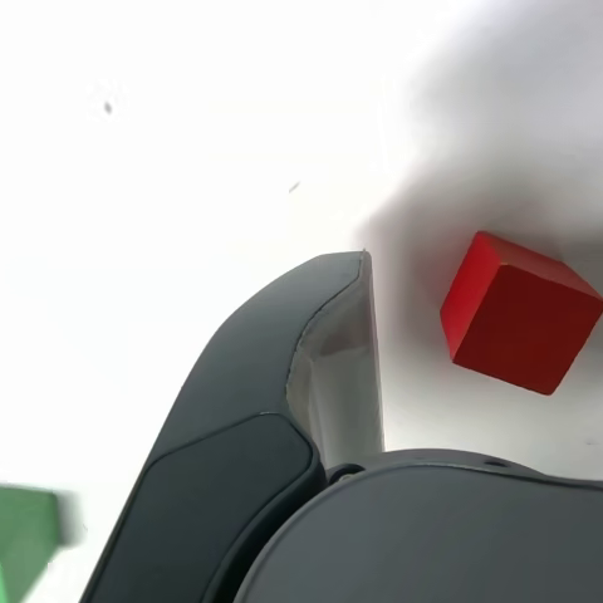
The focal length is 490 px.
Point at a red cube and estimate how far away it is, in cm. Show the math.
Location: (520, 314)
Opposite edges: (450, 290), (584, 343)
Size in the image = sqrt((584 - 450)**2 + (343 - 290)**2) = 144 px
Real size ~ 5.2 cm
Distance = focal length * real size / size in the image = 490 * 5.2 / 144 = 17.7 cm
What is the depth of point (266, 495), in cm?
6.4
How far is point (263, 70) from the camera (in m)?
0.169
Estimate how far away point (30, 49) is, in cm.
16.8
